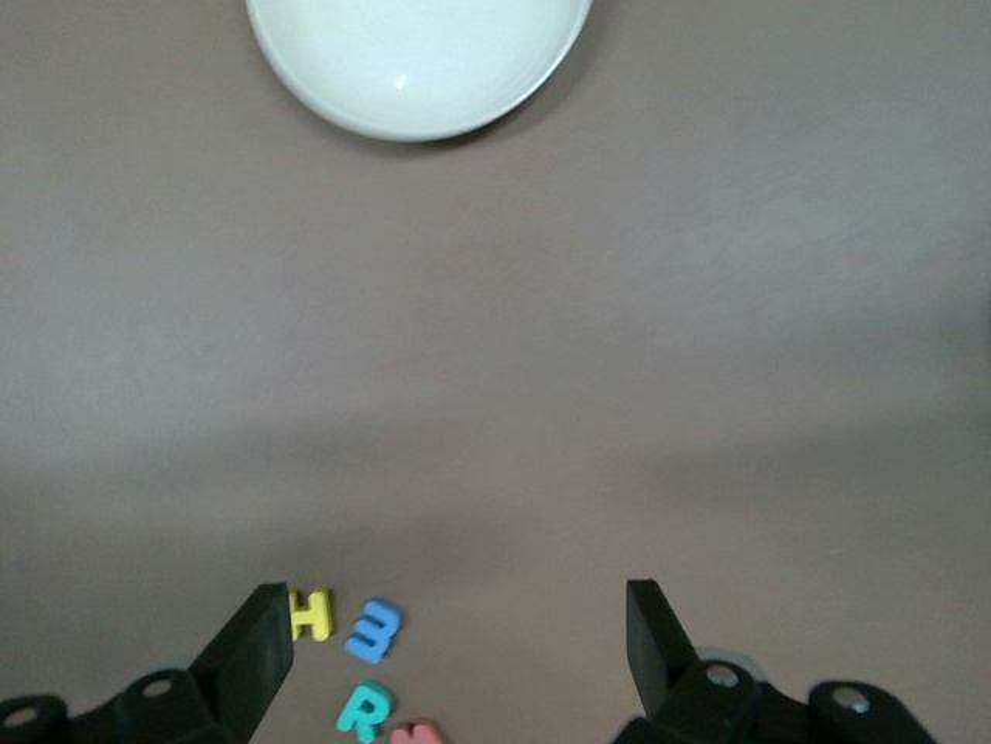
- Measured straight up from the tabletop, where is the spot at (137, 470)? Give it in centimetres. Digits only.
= 0.0
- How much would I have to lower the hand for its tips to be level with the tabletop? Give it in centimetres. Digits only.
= 20.9
